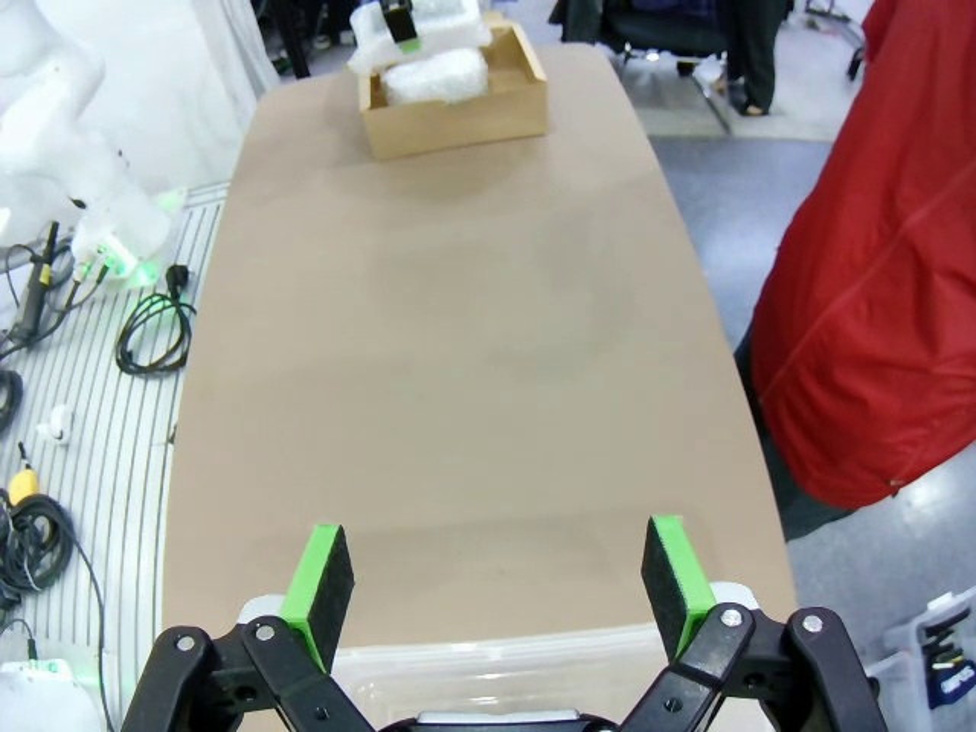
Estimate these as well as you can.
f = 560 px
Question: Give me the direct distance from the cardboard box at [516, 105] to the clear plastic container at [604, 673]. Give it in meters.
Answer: Roughly 0.655 meters.

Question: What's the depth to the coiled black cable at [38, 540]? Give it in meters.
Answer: Approximately 0.589 meters.

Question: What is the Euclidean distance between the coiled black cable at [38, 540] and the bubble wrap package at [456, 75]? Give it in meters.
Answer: It's about 0.908 meters.

